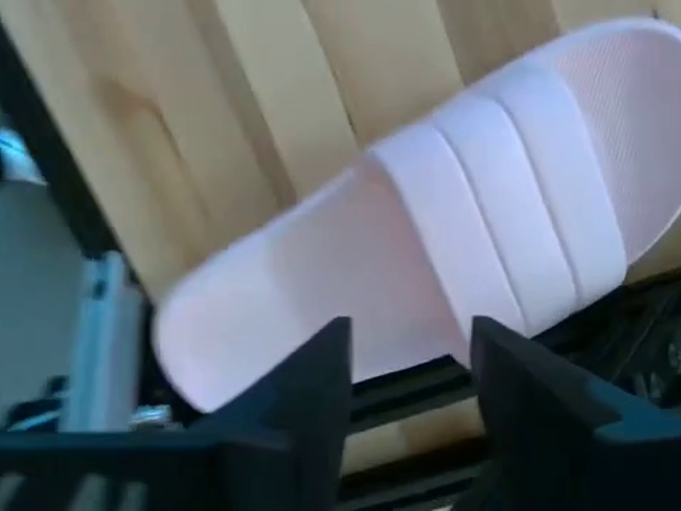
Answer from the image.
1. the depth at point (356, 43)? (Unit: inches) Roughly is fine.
Looks like 8 in.
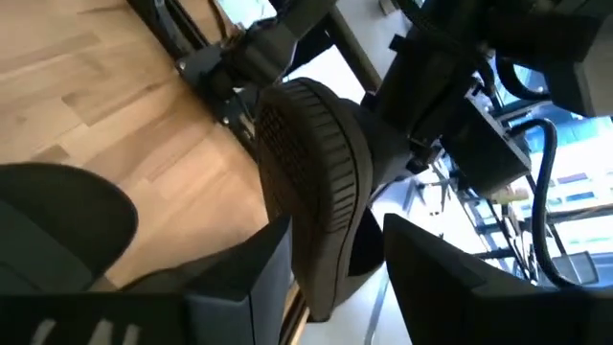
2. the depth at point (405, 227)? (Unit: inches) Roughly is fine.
Looks like 4 in.
